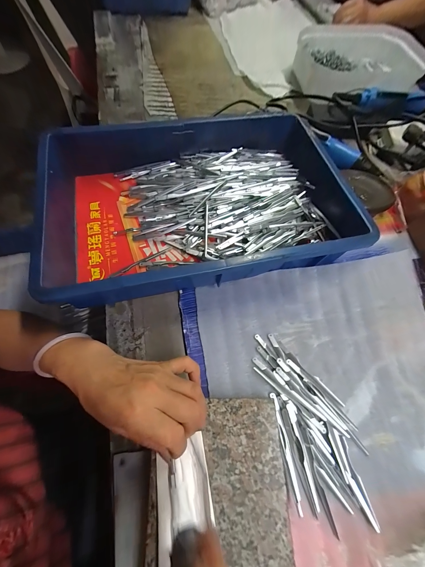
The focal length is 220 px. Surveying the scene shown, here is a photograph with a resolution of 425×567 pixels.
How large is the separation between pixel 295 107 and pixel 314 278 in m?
0.474

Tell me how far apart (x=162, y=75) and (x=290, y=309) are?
2.183 feet

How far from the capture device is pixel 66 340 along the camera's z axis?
240mm

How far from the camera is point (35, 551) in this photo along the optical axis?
0.207m

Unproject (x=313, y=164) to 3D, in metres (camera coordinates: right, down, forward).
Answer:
(0.169, -0.200, 0.402)

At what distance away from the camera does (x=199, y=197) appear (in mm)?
377

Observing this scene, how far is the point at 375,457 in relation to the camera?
25.5cm

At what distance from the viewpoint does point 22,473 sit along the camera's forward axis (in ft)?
0.771

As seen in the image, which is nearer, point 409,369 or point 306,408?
point 306,408

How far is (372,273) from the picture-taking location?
1.080ft

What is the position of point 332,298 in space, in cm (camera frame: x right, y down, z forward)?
(17.2, 2.4, 33.2)

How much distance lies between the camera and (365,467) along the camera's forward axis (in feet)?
0.817

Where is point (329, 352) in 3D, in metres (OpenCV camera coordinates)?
(0.160, 0.097, 0.309)

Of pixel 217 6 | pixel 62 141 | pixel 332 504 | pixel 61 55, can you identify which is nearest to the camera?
pixel 332 504

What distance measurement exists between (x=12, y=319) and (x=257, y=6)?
1.155 meters

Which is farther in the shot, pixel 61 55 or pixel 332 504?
pixel 61 55

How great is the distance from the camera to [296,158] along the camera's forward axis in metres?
0.426

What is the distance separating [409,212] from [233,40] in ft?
2.611

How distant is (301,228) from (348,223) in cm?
6.2

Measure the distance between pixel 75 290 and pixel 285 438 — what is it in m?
0.286

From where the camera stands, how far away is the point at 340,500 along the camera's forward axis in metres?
0.231

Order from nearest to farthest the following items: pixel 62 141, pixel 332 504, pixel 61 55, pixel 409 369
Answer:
1. pixel 332 504
2. pixel 409 369
3. pixel 62 141
4. pixel 61 55

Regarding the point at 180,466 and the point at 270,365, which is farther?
the point at 270,365
